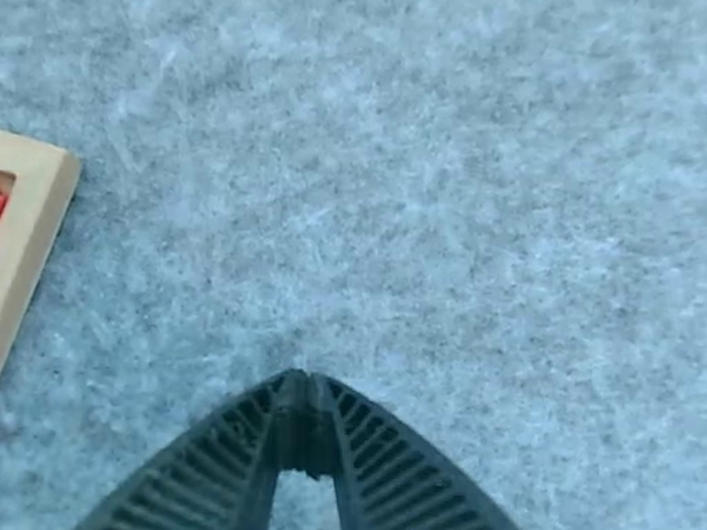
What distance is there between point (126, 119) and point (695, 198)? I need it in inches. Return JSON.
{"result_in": 5.3}

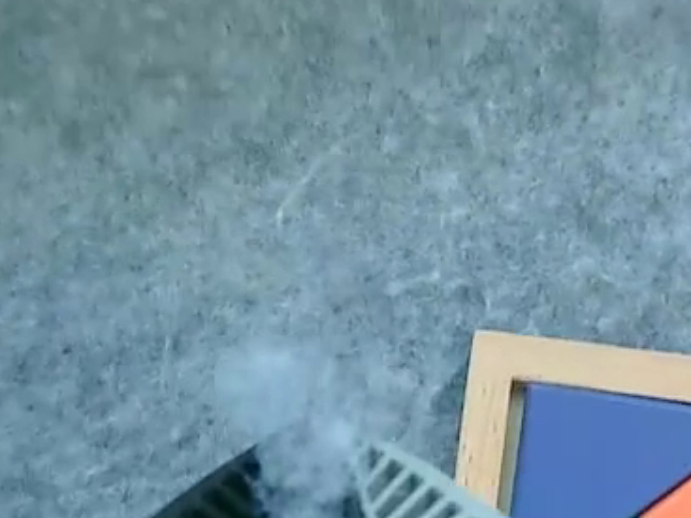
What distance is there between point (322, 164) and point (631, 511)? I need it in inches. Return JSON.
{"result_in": 4.0}

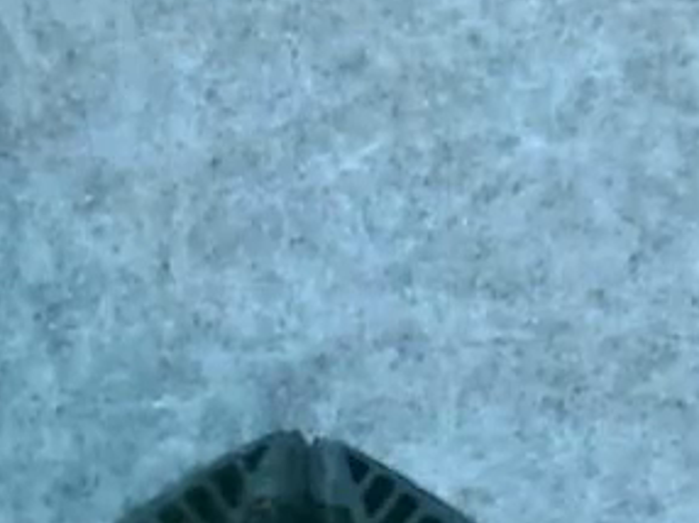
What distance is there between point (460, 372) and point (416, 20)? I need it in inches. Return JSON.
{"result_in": 1.9}

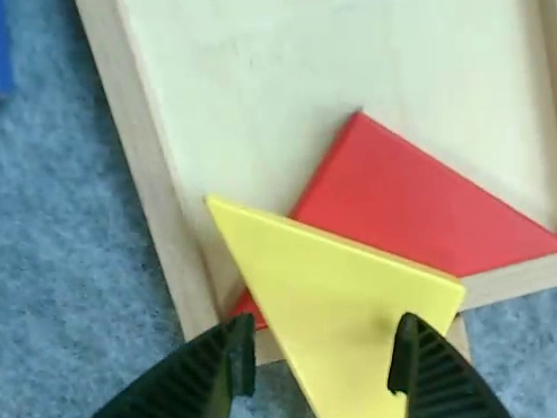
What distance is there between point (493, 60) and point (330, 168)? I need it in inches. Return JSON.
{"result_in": 2.0}

